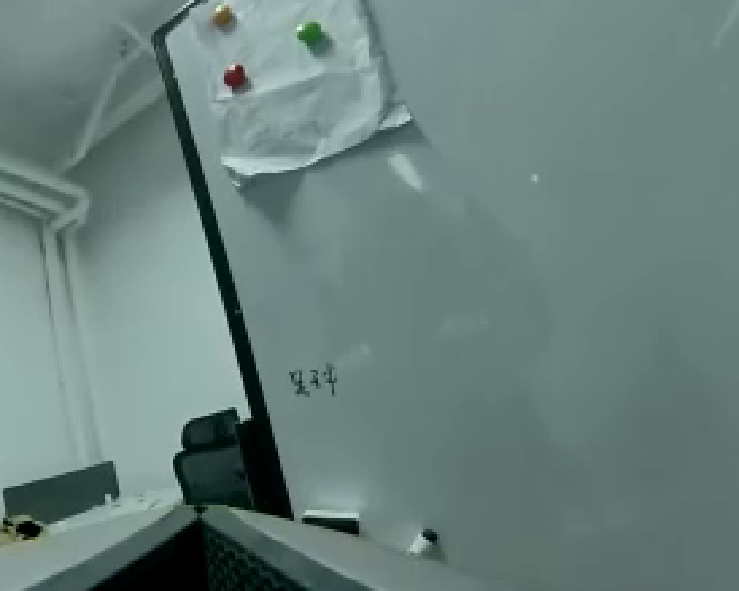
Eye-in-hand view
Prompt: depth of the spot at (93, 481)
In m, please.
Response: 1.94 m

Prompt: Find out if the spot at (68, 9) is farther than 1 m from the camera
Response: yes

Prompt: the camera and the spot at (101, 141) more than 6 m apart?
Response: no

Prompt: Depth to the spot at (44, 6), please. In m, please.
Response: 1.58 m

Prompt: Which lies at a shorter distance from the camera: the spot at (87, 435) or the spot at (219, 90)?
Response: the spot at (219, 90)

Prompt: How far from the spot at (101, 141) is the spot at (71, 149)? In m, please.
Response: 0.34 m

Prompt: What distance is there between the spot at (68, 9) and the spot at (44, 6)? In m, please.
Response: 0.15 m

